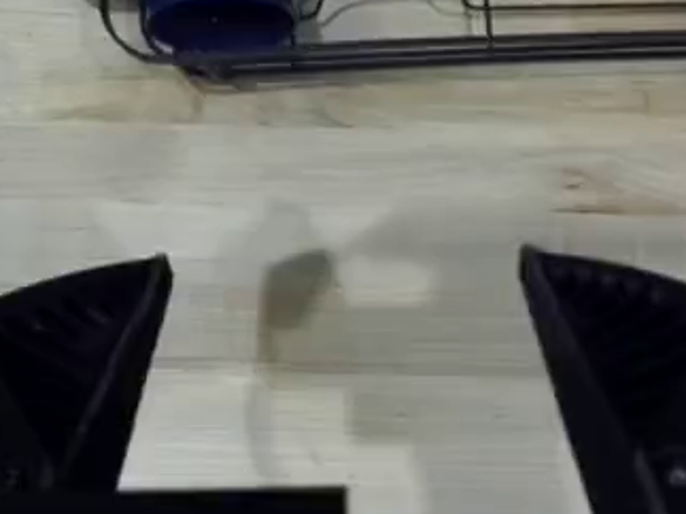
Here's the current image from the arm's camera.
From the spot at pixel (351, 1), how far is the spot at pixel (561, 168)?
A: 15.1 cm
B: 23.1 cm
A: 15.1 cm

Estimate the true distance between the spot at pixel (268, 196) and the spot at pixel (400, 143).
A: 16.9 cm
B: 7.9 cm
B: 7.9 cm

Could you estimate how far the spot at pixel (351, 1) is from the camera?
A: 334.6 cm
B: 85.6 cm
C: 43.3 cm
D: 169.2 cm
C: 43.3 cm

